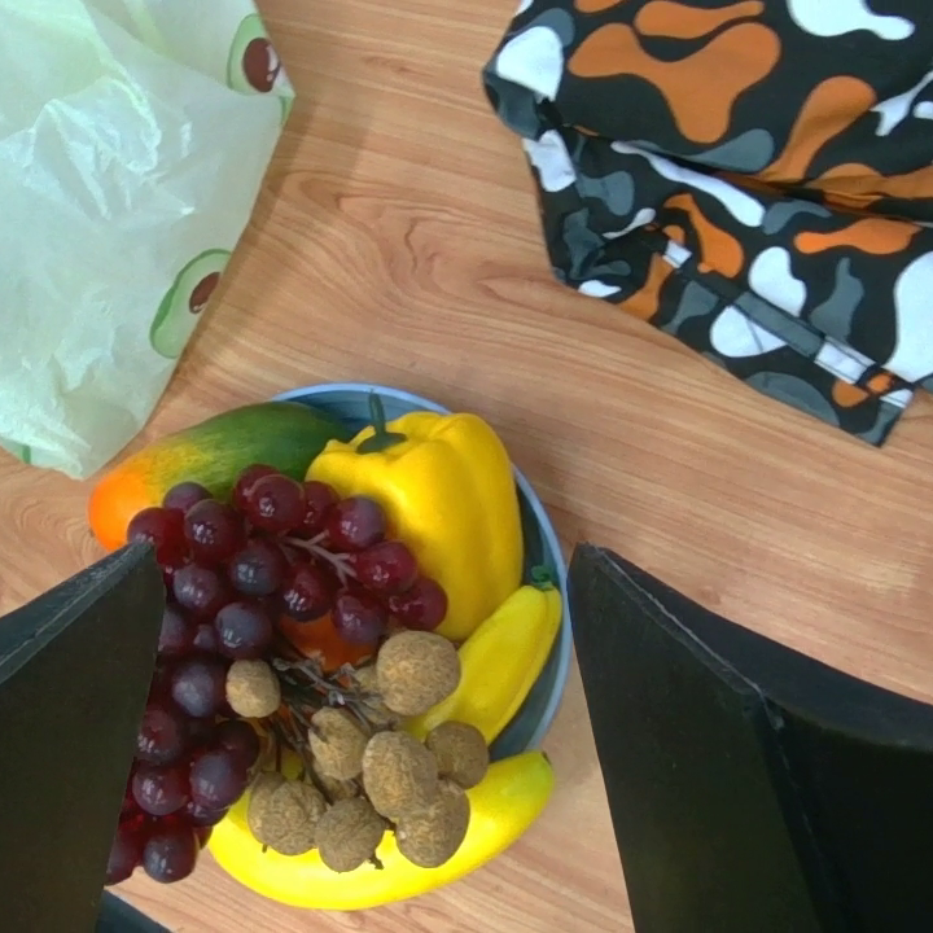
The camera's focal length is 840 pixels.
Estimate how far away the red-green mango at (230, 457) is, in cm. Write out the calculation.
Actual size: about 11.4 cm
Edge pixels: (88, 510), (337, 418)
Size in pixels = sqrt((337 - 88)^2 + (510 - 418)^2) = 265 px
Distance from the camera = focal length * actual size / size in pixels = 840 * 11.4 / 265 = 36.1 cm
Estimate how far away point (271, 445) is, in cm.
35.1
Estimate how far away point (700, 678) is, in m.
0.088
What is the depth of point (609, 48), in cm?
31.4
